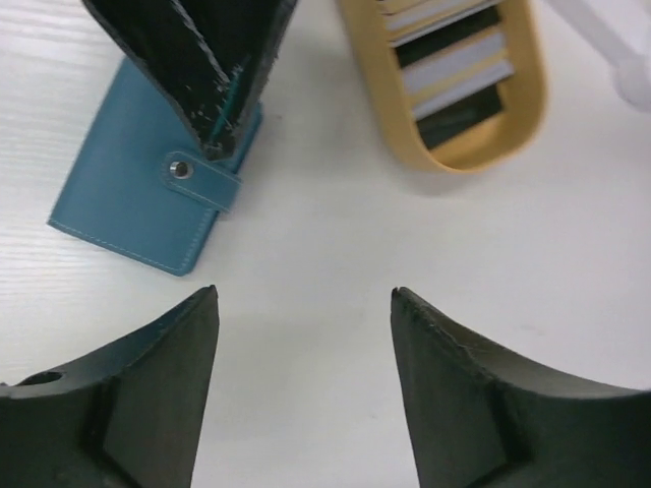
Q1. how much further back is pixel (469, 227) compared to the credit cards @ (454, 66)
Options: 1.7 centimetres | 4.7 centimetres | 7.9 centimetres | 2.9 centimetres
A1. 4.7 centimetres

